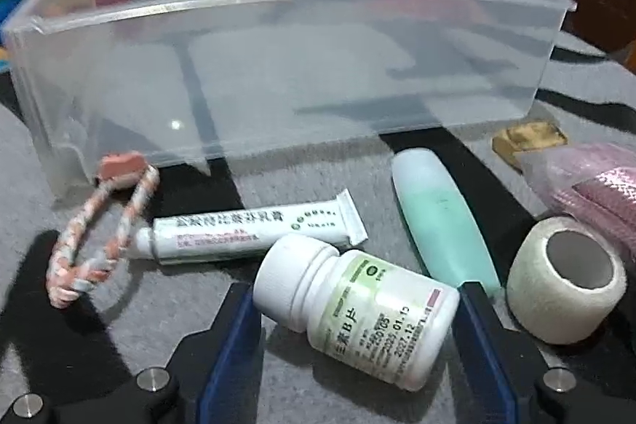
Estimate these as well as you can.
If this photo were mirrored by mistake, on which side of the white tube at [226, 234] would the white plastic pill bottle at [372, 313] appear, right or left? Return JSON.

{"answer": "left"}

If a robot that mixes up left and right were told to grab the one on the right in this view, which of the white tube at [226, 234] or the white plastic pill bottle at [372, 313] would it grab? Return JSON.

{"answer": "the white tube"}

